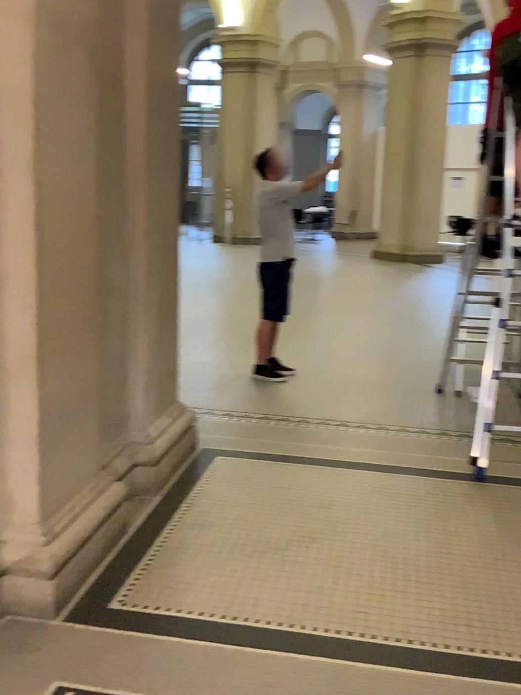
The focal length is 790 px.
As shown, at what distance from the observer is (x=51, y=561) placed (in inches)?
108

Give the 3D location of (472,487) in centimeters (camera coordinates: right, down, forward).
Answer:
(107, 70, 398)

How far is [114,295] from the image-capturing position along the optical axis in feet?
11.5

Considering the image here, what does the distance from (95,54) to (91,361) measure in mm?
1244

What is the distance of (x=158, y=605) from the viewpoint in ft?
9.26

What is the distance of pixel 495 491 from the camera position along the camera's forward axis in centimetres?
393

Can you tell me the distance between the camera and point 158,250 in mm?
3928

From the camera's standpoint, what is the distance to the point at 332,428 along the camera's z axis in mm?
4790

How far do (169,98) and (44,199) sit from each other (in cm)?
139

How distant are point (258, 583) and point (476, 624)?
31.2 inches

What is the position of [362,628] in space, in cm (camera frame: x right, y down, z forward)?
(35, 95, 272)

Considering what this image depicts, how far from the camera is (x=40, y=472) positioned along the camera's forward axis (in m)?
2.81

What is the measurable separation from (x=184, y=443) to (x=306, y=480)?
0.67m

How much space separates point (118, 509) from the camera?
335 centimetres

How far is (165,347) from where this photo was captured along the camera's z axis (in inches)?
167

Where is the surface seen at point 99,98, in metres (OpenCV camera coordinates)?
(-0.67, -1.03, 3.22)
